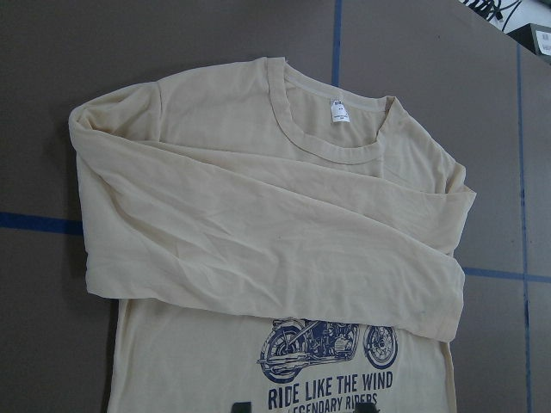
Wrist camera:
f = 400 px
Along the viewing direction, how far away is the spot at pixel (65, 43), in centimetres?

Approximately 29.6 centimetres.

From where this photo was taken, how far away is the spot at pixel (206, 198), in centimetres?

Looks like 33.5 centimetres.

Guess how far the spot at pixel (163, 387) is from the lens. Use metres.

Approximately 0.307 metres.

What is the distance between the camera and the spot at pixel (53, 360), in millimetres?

It's 270 millimetres away.

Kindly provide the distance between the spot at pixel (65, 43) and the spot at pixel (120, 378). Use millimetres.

The distance is about 250 millimetres.

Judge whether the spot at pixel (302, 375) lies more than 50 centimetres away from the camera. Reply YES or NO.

NO

